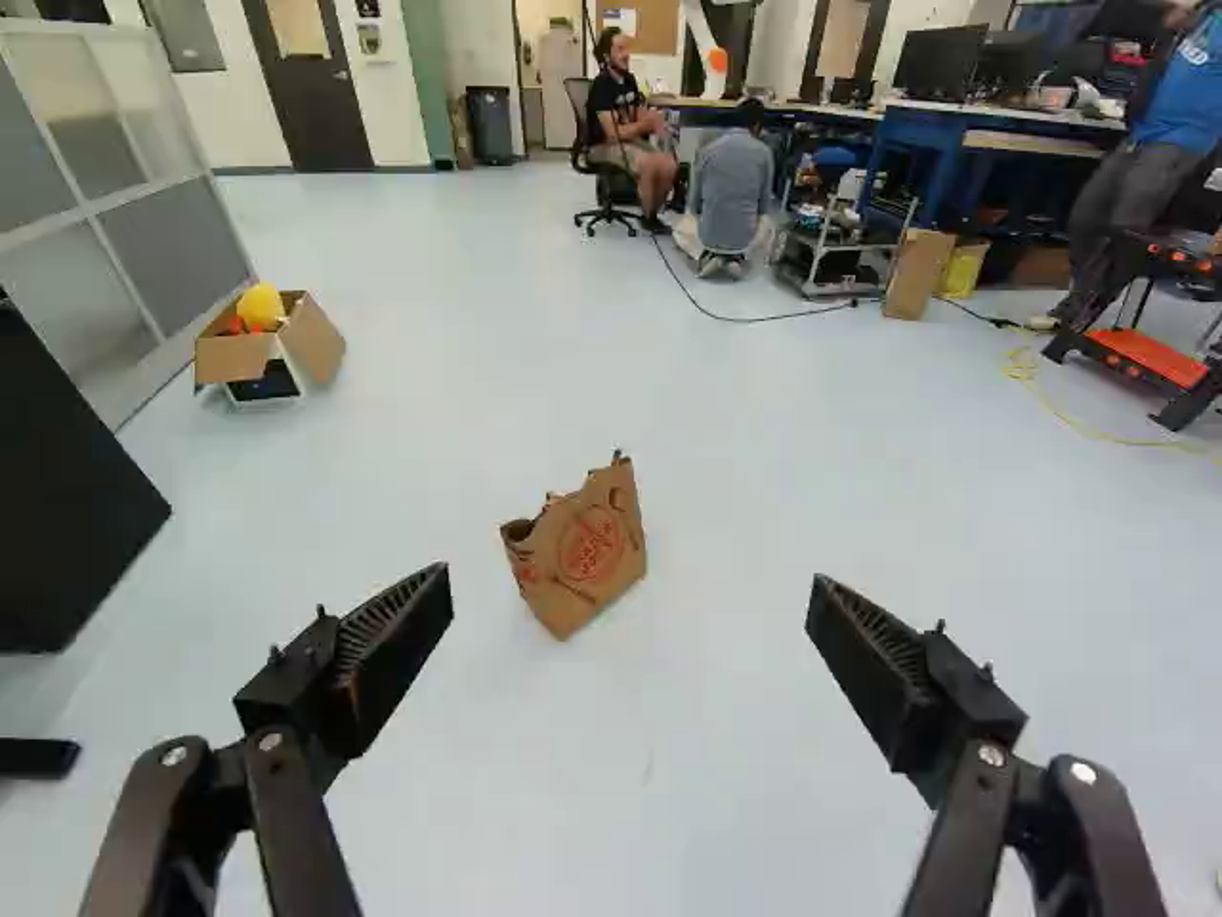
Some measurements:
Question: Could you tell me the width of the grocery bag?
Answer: 34.5 cm

